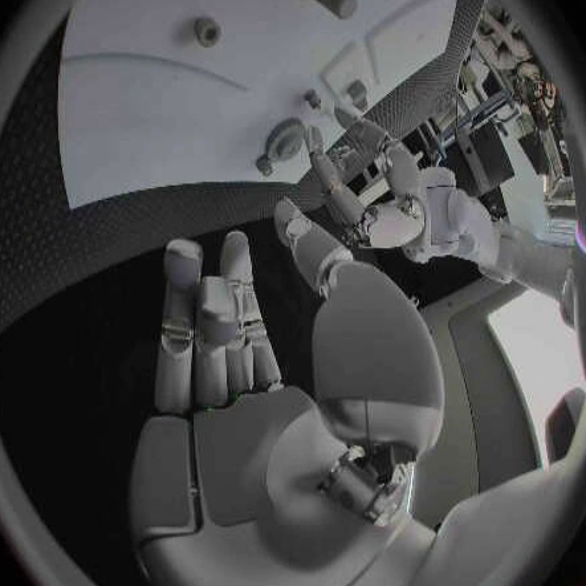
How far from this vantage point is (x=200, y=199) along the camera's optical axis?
0.705 feet

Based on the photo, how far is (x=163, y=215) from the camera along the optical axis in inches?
7.18

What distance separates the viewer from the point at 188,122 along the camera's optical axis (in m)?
0.107

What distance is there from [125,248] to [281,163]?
0.261m

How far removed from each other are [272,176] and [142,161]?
0.729 ft

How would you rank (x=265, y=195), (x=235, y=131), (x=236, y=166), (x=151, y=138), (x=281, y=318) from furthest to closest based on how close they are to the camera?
(x=281, y=318) → (x=265, y=195) → (x=236, y=166) → (x=235, y=131) → (x=151, y=138)

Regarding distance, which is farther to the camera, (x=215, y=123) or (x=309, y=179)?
(x=309, y=179)

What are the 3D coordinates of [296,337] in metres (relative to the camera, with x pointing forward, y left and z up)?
(0.806, -0.017, -0.162)

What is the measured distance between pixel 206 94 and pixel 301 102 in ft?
0.387

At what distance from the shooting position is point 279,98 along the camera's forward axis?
14.3cm

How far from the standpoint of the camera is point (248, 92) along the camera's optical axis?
0.383 feet

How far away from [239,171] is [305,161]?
15.3 centimetres

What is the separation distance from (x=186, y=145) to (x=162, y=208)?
0.081 meters

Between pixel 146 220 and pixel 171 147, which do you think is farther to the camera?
pixel 146 220

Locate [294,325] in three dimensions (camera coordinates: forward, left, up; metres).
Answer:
(0.820, -0.010, -0.120)

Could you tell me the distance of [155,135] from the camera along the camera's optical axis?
0.094 metres

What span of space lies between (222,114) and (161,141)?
58 mm

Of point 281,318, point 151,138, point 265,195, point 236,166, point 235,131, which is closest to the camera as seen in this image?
point 151,138

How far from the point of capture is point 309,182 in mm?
425

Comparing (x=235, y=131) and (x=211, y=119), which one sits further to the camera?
(x=235, y=131)

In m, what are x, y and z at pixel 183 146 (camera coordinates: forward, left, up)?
(0.124, 0.100, 0.109)

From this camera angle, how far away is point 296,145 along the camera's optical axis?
208mm

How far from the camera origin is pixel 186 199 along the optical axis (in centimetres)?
19.2
